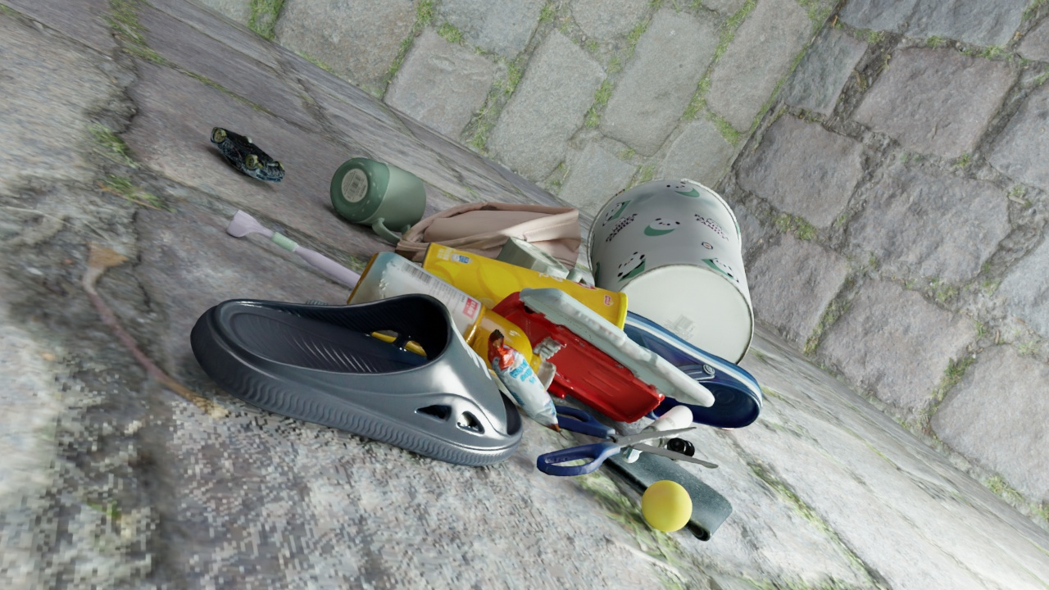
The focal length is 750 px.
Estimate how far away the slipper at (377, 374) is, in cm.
51.1
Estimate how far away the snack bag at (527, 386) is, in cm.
61.1
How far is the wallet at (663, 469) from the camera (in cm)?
69.3
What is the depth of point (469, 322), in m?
0.63
